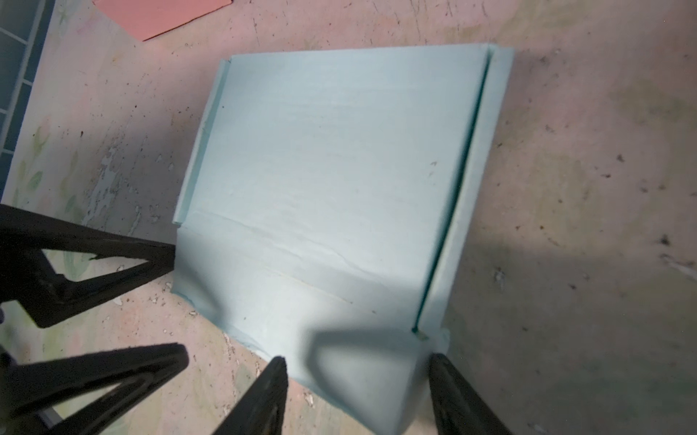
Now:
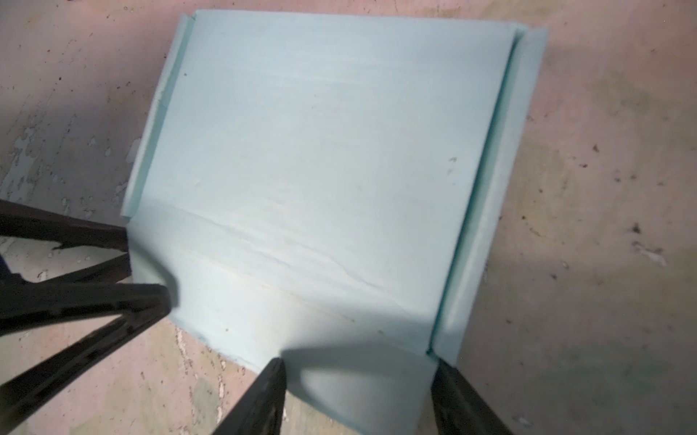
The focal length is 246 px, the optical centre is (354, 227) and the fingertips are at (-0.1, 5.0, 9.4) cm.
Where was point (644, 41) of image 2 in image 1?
[676, 46]
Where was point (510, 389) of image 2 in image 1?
[525, 396]
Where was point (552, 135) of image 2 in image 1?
[573, 146]
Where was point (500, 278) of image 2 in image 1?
[516, 286]
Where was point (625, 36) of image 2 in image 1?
[655, 43]
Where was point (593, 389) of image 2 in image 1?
[614, 402]
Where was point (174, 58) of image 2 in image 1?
[215, 94]
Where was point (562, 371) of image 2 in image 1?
[580, 382]
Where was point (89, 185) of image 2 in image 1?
[156, 195]
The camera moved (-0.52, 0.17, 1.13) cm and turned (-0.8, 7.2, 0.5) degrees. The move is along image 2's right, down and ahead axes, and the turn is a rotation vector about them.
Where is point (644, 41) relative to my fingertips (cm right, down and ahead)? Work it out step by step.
Same point in image 1: (676, 46)
Lens distortion: small
With the camera's turn undone = (676, 46) rotated by (0.8, -7.2, -0.5) degrees = (605, 63)
Shift in x = 605 - 644 = -39 px
Pixels from centre = 605 - 354 = 251 px
Depth = (focal length · move right - pixels from centre · move ahead) / shift = (246 · (-0.52) - 251 · 1.13) / (-39) = (-127.92 - 283.63) / (-39) = -411.55 / (-39) = 10.6 cm
Right of the camera ≈ 12.5 cm
Down from the camera ≈ -7.6 cm
From the fingertips = (right, down, depth) - fingertips = (12.5, -7.6, 10.6) - (-0.1, 5.0, 9.4) = (12.6, -12.6, 1.2) cm
Between the fingers? no
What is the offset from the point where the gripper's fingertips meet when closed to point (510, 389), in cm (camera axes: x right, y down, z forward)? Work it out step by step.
Same point in image 1: (525, 396)
Lens distortion: small
With the camera's turn undone = (525, 396) rotated by (0.8, -7.2, -0.5) degrees = (483, 378)
Shift in x = 483 - 510 = -27 px
Pixels from centre = 483 - 354 = 129 px
Depth = (focal length · move right - pixels from centre · move ahead) / shift = (246 · (-0.52) - 129 · 1.13) / (-27) = (-127.92 - 145.77) / (-27) = -273.69 / (-27) = 10.1 cm
Right of the camera ≈ 6.4 cm
Down from the camera ≈ 6.3 cm
From the fingertips = (right, down, depth) - fingertips = (6.4, 6.3, 10.1) - (-0.1, 5.0, 9.4) = (6.5, 1.3, 0.7) cm
Between the fingers? no
